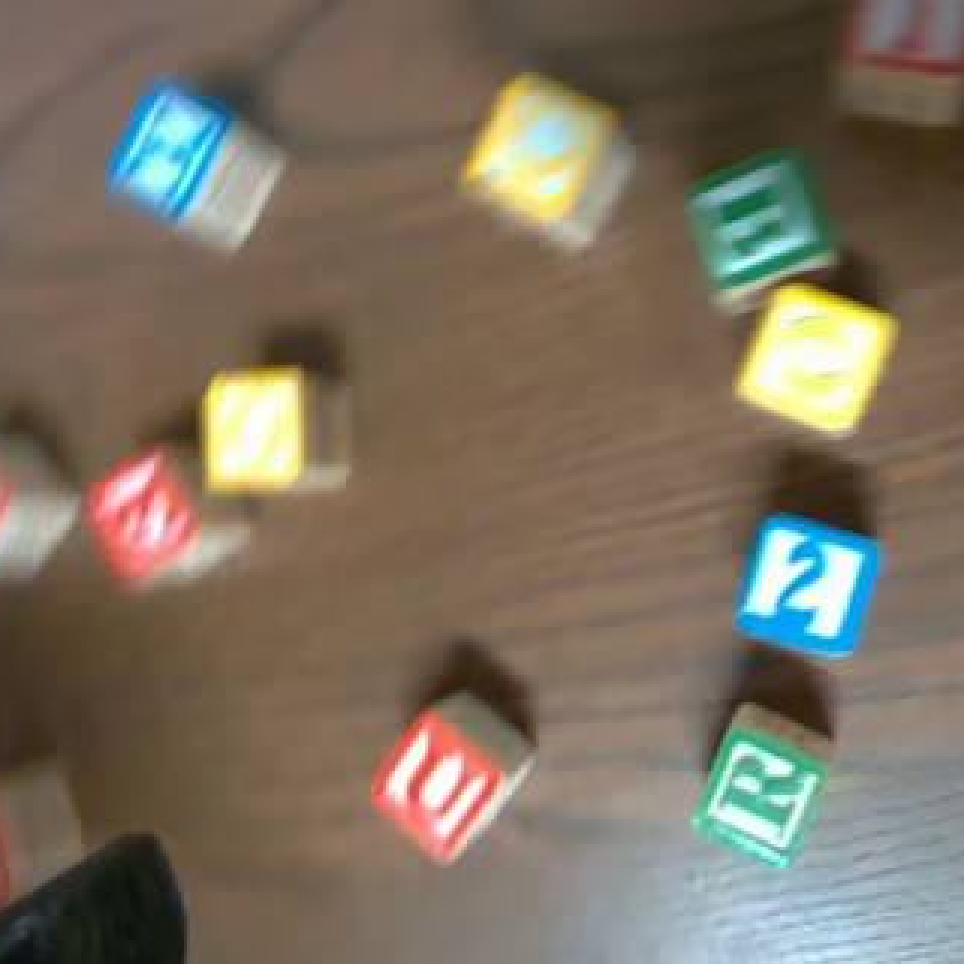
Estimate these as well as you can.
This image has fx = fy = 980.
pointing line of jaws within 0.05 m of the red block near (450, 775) No
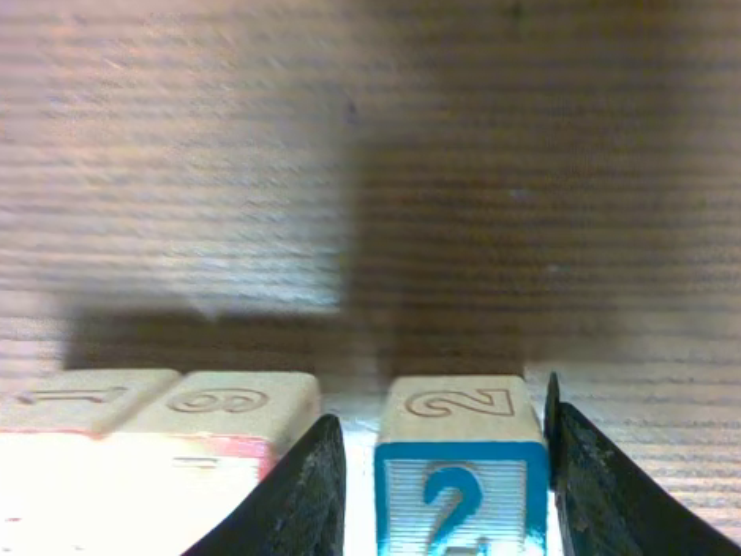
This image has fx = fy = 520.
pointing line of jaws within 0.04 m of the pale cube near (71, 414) No
